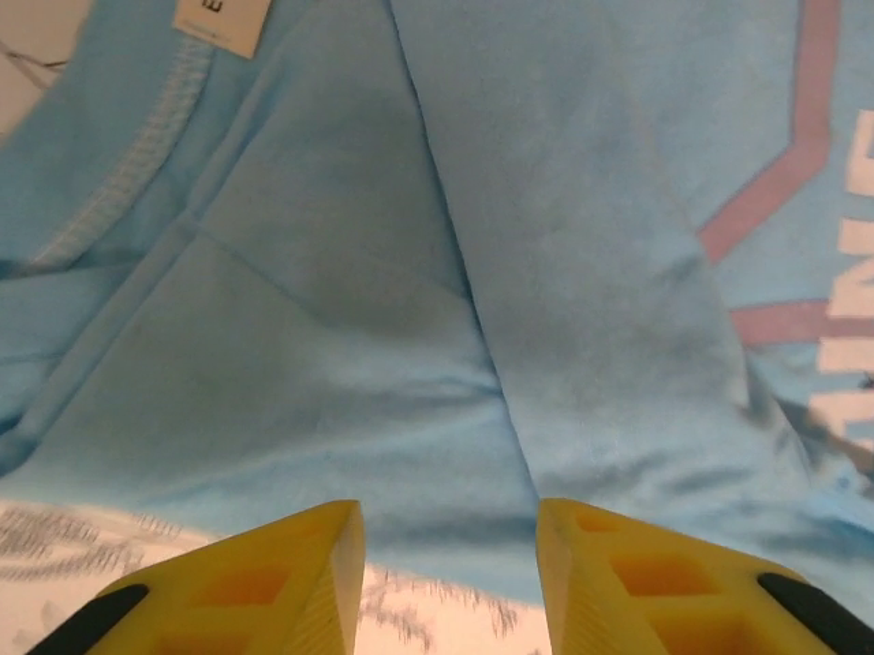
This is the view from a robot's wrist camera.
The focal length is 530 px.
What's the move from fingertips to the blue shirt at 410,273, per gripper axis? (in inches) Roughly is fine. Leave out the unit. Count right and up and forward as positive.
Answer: [0, 1, 2]
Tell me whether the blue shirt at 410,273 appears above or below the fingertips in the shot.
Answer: above
